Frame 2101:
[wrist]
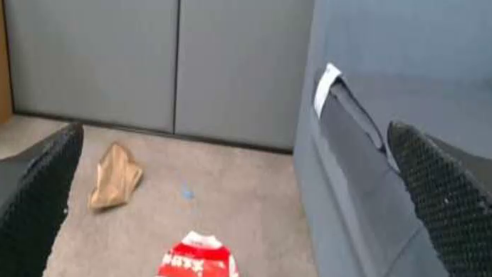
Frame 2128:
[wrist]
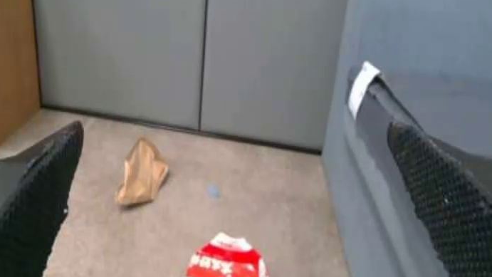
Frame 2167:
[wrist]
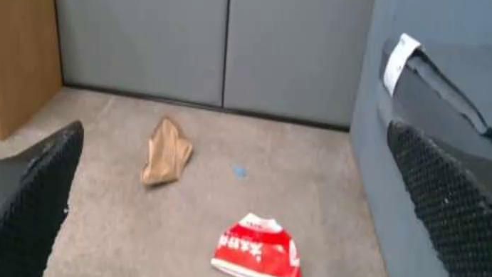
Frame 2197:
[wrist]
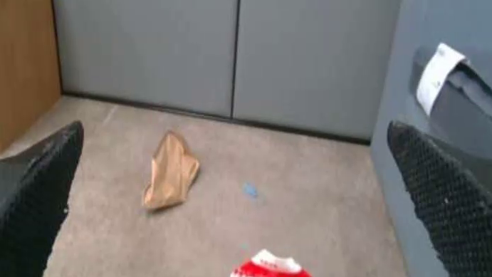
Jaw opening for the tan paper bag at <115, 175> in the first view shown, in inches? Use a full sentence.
The estimated width of the tan paper bag at <115, 175> in the first view shown is 4 inches.
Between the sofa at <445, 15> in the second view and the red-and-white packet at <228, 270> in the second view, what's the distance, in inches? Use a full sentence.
Going straight from the sofa at <445, 15> in the second view to the red-and-white packet at <228, 270> in the second view covers 27 inches.
